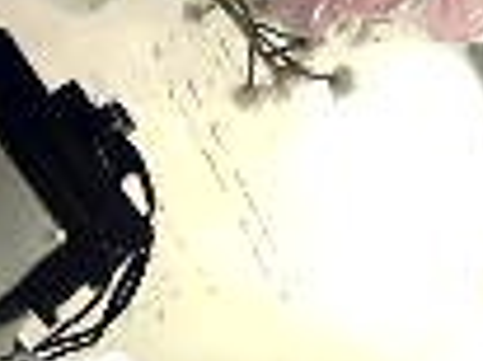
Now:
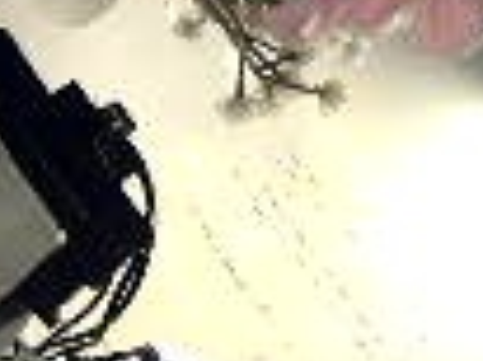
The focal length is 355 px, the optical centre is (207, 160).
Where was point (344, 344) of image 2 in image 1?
[241, 255]
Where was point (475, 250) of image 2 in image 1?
[395, 186]
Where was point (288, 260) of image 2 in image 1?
[194, 155]
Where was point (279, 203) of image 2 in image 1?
[194, 93]
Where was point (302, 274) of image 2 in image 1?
[207, 173]
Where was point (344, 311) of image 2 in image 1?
[246, 220]
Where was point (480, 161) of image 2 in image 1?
[419, 98]
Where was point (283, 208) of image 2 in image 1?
[198, 99]
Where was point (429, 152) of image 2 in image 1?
[368, 74]
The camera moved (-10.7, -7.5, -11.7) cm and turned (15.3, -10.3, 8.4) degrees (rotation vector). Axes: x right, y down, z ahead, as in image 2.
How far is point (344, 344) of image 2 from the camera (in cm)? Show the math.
Same point in image 1: (241, 255)
Lens distortion: too large to triangulate
Depth ≈ 112.5 cm
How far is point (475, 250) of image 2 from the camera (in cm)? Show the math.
Same point in image 1: (395, 186)
Lens distortion: too large to triangulate
Depth ≈ 125.9 cm
